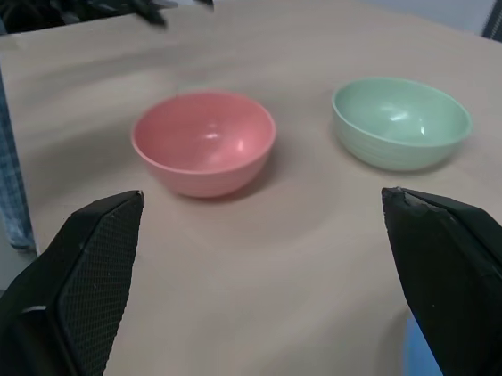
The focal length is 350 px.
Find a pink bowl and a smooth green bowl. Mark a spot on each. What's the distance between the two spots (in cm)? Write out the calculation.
Pink bowl: at (206, 142), depth: about 37.4 cm
Smooth green bowl: at (397, 124), depth: about 40.9 cm
Offset across the image: about 22.4 cm
Depth offset = 40.9 - 37.4 = 3.5 cm
Distance = sqrt(offset across the image^2 + depth offset^2) = sqrt(22.4^2 + 3.5^2) = 22.7 cm
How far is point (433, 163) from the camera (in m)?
0.336
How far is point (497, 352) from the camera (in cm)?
5.8
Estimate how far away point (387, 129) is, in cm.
40.3
